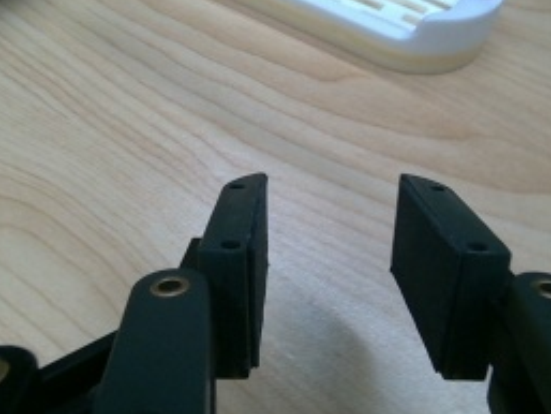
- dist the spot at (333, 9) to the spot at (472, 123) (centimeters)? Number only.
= 7.1
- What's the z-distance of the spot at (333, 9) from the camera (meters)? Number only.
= 0.183
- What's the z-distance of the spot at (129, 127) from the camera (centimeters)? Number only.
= 16.6
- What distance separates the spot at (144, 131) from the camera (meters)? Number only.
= 0.165
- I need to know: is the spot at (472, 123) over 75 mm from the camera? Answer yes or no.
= Yes
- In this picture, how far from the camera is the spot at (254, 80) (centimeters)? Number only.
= 18.1
